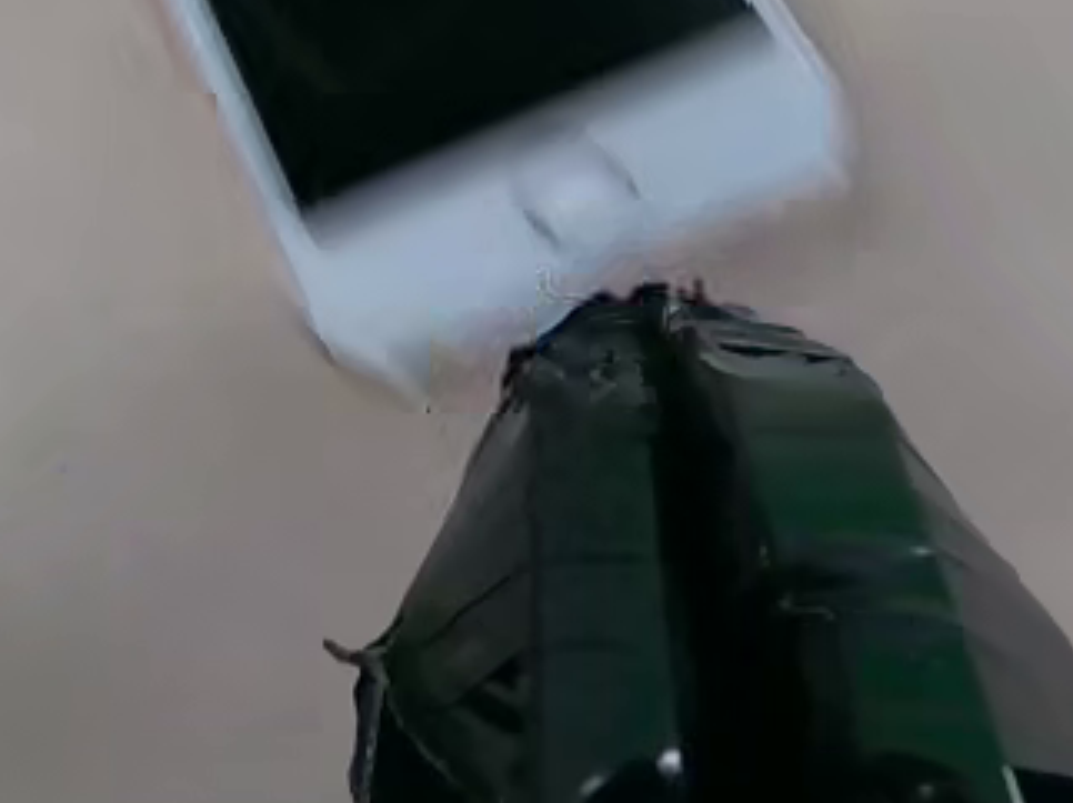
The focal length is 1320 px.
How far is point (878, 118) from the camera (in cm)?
13.5
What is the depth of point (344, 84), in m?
0.134
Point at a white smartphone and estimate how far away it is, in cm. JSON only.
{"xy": [504, 61], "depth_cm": 13.4}
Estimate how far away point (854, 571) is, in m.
0.062
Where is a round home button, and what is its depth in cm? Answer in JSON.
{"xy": [578, 194], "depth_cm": 13.0}
